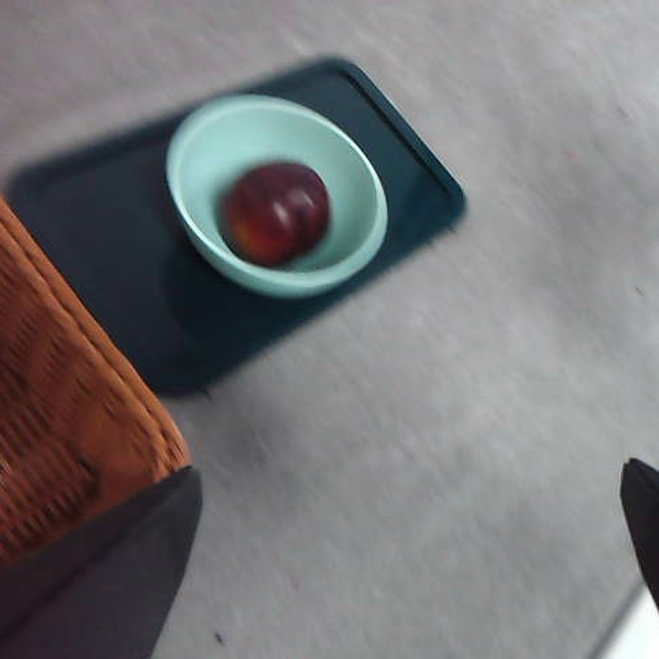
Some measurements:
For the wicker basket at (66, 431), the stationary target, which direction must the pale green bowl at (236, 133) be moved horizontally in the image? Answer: left
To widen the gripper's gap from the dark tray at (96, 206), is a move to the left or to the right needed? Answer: right
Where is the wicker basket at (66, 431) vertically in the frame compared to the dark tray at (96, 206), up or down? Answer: down
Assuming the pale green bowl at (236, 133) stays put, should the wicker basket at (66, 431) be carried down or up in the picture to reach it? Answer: up
